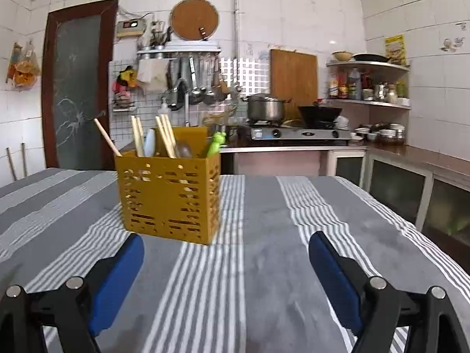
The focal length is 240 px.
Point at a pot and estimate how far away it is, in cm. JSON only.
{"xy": [268, 108], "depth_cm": 137.9}
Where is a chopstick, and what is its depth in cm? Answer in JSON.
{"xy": [115, 150], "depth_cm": 33.9}
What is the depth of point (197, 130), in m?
0.384
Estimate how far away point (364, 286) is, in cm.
6.4
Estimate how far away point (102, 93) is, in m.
1.538
